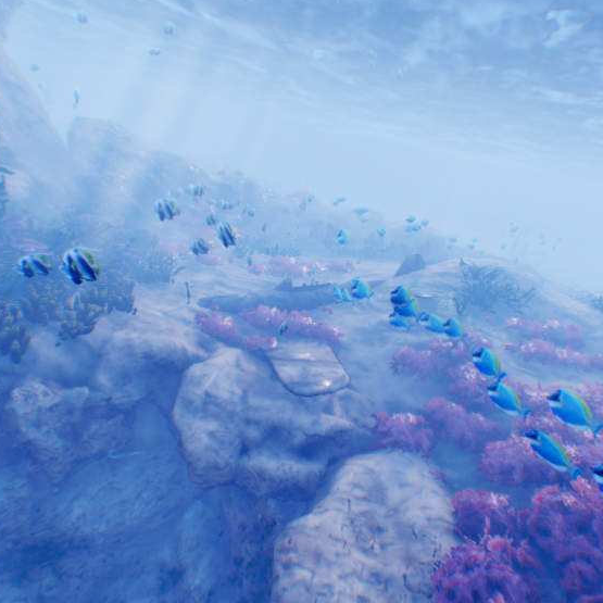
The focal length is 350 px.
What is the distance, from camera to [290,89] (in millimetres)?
37778

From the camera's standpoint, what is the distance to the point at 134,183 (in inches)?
828

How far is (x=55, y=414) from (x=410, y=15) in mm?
19576

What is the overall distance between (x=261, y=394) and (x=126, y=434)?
370 cm

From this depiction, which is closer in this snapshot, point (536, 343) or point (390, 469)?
point (390, 469)

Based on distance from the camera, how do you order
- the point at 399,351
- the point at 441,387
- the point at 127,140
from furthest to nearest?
the point at 127,140 > the point at 399,351 > the point at 441,387

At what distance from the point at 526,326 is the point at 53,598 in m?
16.0

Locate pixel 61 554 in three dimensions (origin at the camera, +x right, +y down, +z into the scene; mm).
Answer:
(-5830, 6158, 8967)

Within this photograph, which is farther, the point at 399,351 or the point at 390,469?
the point at 399,351

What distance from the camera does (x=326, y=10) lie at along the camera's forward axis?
53.3 feet

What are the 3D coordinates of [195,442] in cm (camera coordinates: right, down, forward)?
(-247, 329, 837)

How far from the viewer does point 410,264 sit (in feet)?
53.1

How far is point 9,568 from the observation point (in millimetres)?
8453

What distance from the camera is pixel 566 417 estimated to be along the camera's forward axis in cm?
467

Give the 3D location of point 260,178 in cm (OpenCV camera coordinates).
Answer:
(-563, -1711, 4802)

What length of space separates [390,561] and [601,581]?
328 centimetres

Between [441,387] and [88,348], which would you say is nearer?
[88,348]

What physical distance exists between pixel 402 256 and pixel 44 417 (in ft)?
66.2

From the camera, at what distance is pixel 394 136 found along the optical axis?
2250 inches

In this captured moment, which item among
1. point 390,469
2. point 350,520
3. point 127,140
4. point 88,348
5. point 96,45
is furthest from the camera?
point 96,45

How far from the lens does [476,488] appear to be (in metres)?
7.51

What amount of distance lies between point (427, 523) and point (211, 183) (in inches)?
897

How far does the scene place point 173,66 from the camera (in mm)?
40382
